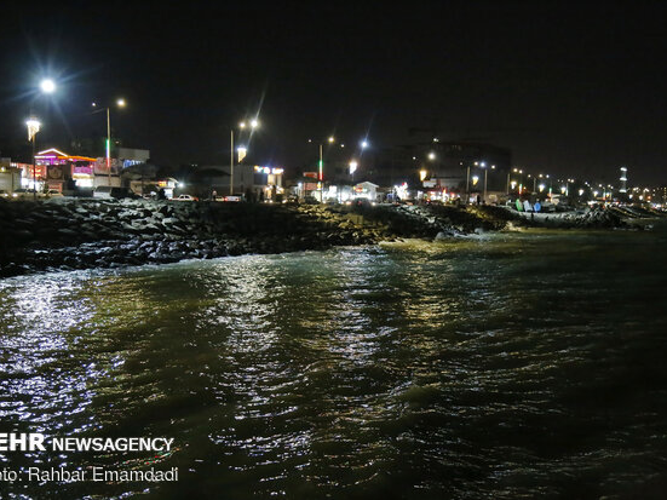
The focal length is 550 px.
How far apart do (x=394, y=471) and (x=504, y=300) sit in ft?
35.2

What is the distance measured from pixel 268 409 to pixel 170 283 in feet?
37.0

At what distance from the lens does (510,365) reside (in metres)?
8.83

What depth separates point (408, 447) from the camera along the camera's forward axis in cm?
588

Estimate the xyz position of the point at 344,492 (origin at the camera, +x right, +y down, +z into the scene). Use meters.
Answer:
(0.10, 2.18, 4.95)

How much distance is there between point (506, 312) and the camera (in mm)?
13380

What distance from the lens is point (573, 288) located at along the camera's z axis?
18.0 meters

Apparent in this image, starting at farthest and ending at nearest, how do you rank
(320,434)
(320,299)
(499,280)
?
(499,280)
(320,299)
(320,434)

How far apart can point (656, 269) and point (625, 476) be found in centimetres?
2251

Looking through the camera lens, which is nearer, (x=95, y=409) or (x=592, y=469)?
(x=592, y=469)

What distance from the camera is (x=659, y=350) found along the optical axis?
9.92 m

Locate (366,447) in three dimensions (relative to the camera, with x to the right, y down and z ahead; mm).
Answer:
(347, 2097, 5852)

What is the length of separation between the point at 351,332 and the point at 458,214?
181 feet

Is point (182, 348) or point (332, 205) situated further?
point (332, 205)

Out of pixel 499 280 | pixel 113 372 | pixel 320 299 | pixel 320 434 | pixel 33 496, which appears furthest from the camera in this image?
pixel 499 280

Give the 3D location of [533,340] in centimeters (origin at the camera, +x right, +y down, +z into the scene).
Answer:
(380, 173, 1054)

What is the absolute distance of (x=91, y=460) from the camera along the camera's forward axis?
18.0 ft

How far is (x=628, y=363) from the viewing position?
356 inches

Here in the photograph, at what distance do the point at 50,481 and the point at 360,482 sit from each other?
9.51 ft

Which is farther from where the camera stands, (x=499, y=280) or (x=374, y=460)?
(x=499, y=280)

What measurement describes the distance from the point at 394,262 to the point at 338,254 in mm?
3829

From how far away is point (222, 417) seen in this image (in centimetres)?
655

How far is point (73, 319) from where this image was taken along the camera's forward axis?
38.7ft
